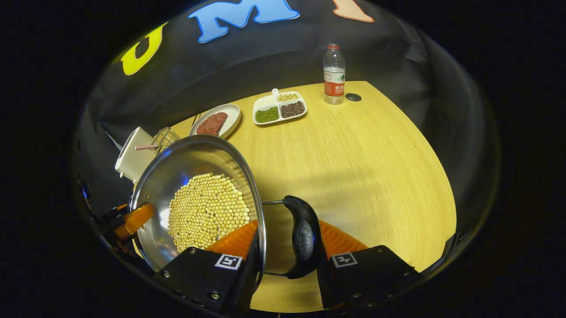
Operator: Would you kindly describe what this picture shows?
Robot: A gripper with orange fingers is at a wooden table, by a metal pan of round, pale yellow pieces, with a divided tray, a plate of reddish food, a white container and a labelled item further back, and large colourful letters on a dark backdrop.
Operator: How far is the wooden tabletop at (353, 163) away from the spot at pixel (174, 118)?
Robot: about 78.1 centimeters
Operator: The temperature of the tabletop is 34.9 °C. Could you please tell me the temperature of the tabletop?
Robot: 34.9 °C
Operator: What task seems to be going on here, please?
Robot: Handling a pan of soybeans or similar
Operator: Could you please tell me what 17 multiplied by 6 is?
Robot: 17 multiplied by 6 is 102.
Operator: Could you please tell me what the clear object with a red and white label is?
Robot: It is a plastic bottle.
